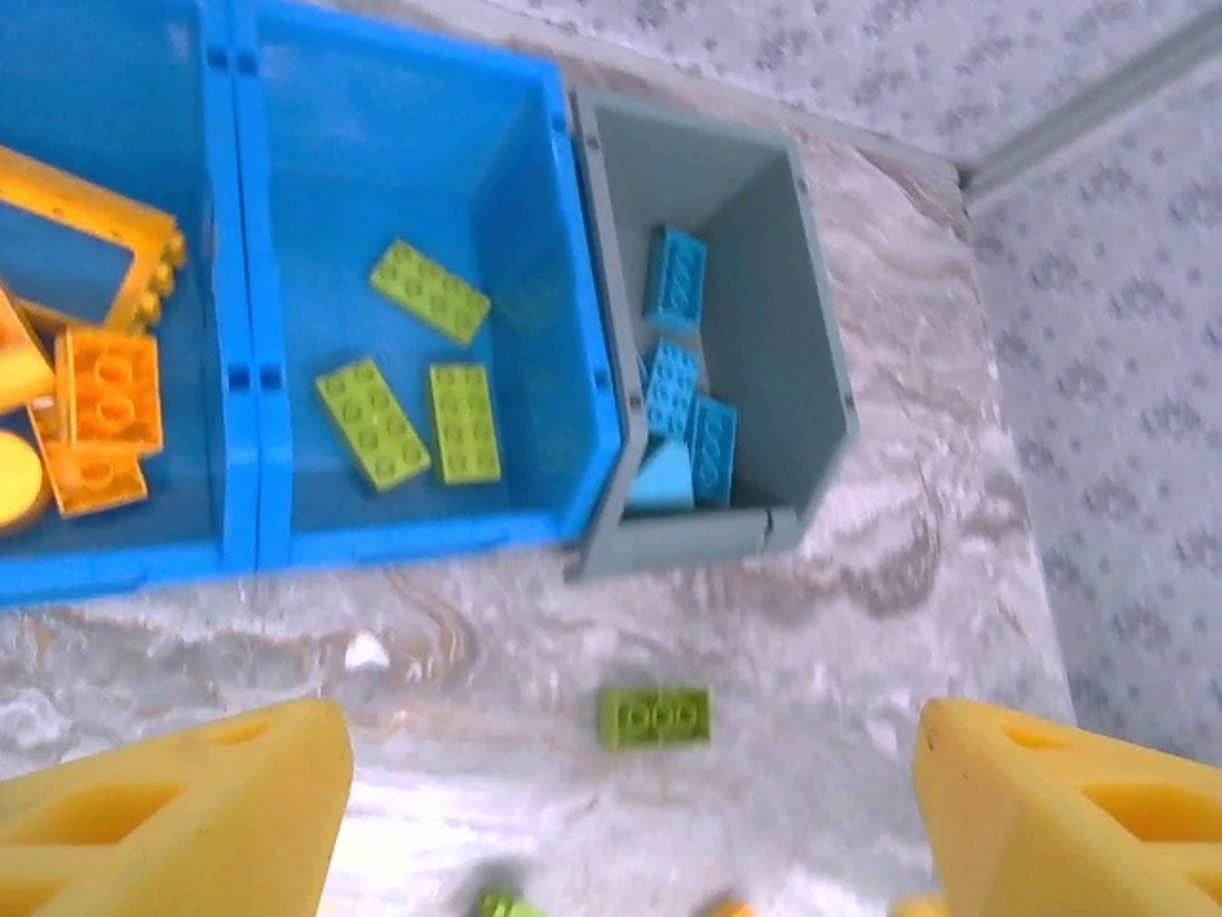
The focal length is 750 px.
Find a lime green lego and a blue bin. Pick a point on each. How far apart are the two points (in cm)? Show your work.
Lime green lego: pixel (440, 297), depth ~ 42.7 cm
Blue bin: pixel (384, 134), depth ~ 39.3 cm
Offset across the image ~ 8.2 cm
Depth offset = 42.7 - 39.3 = 3.4 cm
Total distance = sqrt(offset across the image**2 + depth offset**2) = sqrt(8.2**2 + 3.4**2) = 8.9 cm
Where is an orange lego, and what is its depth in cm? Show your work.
Location: (107, 396)
Opposite edges: (108, 331), (108, 447)
Span in pixels = 447 - 331 = 116 px
True span ~ 4.8 cm
Distance from the camera = focal length * true span / span in pixels = 750 * 4.8 / 116 = 31.0 cm
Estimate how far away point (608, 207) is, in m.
0.371
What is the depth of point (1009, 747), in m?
0.074
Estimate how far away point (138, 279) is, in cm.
34.6
